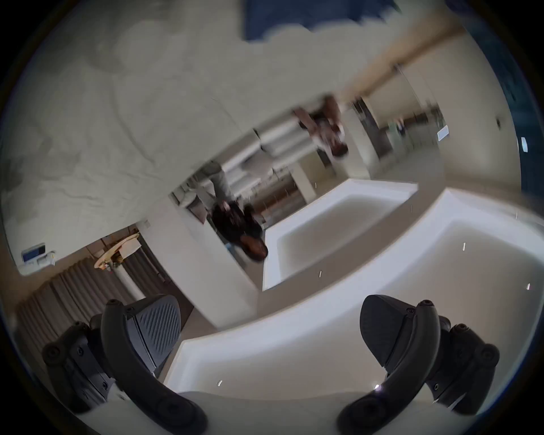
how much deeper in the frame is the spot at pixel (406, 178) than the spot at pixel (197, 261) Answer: Relative to the spot at pixel (197, 261), the spot at pixel (406, 178) is further back by 2.07 meters.
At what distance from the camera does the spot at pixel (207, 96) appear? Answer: The camera is separated from the spot at pixel (207, 96) by 0.36 meters.
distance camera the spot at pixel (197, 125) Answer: The spot at pixel (197, 125) has a depth from the camera of 0.50 meters.
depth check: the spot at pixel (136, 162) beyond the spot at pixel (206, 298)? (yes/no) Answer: No.
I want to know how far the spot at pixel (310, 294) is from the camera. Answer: The range from the camera to the spot at pixel (310, 294) is 2.03 meters.
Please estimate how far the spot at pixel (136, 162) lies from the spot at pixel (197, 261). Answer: The 3D distance between the spot at pixel (136, 162) and the spot at pixel (197, 261) comes to 1.72 meters.
